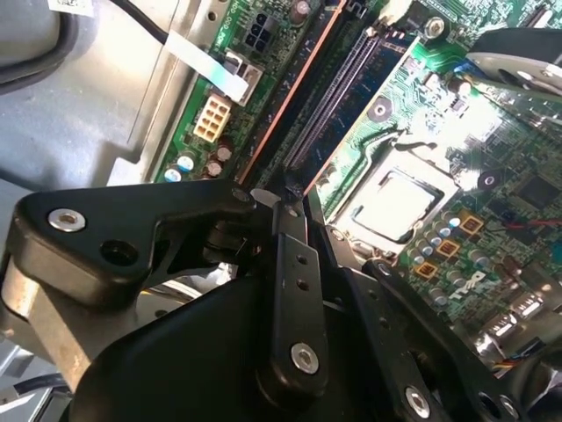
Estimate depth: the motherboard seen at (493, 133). Approx. 6.8 inches.
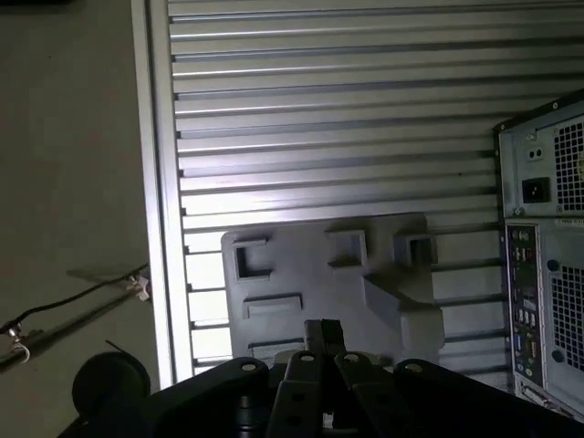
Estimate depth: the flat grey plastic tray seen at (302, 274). Approx. 14.7 inches.
